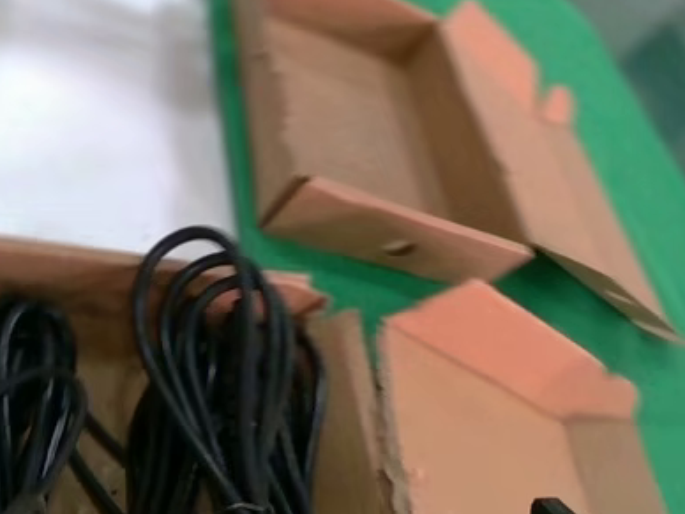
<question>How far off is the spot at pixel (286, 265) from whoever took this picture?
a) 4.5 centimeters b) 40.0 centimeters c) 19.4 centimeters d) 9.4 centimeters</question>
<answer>b</answer>
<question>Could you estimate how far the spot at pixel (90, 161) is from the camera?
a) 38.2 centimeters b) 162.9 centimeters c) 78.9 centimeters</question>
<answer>a</answer>
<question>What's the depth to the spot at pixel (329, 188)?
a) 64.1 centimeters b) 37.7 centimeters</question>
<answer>b</answer>
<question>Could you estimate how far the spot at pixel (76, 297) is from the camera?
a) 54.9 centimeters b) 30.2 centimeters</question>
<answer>b</answer>
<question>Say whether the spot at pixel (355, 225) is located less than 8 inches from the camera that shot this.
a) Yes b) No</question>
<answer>b</answer>
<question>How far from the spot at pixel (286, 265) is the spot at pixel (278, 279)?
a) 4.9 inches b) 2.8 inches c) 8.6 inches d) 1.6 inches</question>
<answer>b</answer>
